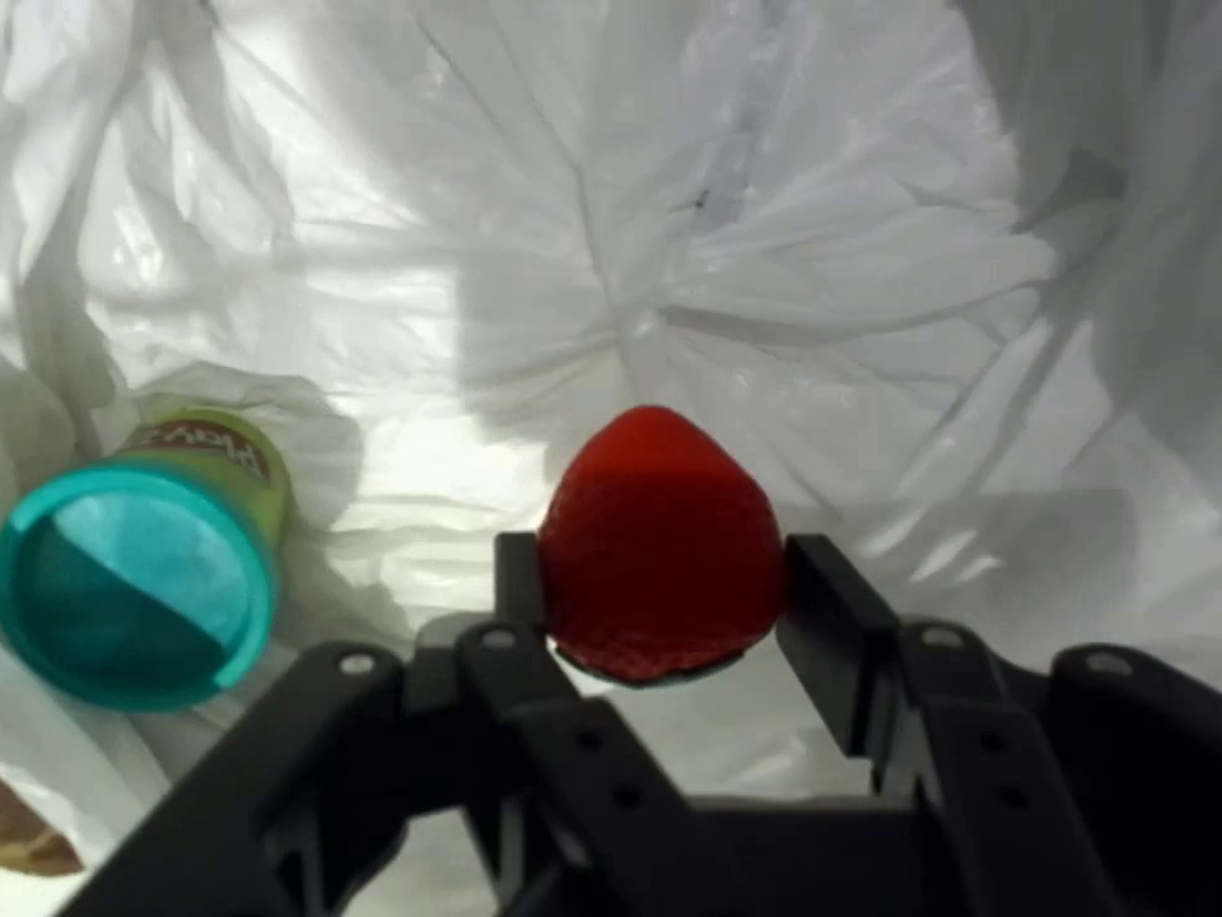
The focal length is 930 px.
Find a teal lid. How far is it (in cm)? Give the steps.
Pixel: (131, 571)
Edges: (6, 523), (261, 651)
Size in pixels = √((261 − 6)² + (651 − 523)²) = 285 px
Real size ≈ 4.9 cm
Depth = focal length × real size ÷ size in pixels = 930 × 4.9 ÷ 285 = 16.0 cm
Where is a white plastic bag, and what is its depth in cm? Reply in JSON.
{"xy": [895, 227], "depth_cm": 19.0}
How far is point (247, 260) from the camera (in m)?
0.201
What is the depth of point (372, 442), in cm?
21.6
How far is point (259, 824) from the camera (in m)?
0.090
